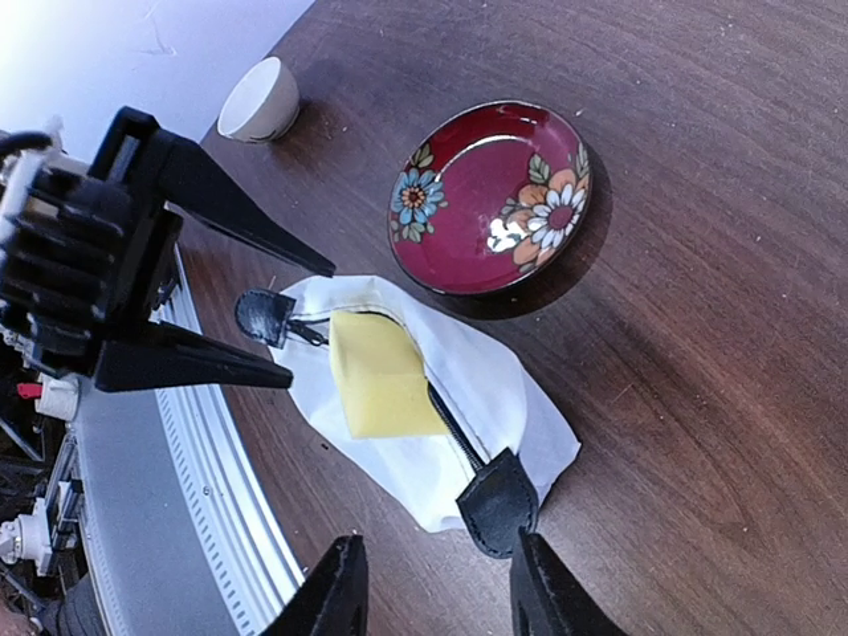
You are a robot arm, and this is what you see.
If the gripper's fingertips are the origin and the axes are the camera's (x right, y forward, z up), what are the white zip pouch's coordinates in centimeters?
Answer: 2.3, 7.8, 1.9
